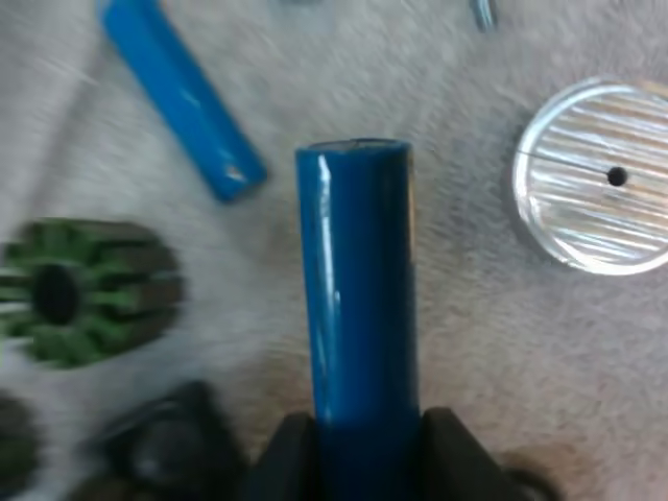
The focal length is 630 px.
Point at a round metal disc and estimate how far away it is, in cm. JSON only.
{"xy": [595, 172], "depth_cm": 16.1}
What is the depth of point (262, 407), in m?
0.206
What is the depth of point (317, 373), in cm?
8.8
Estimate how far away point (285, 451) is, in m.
0.080
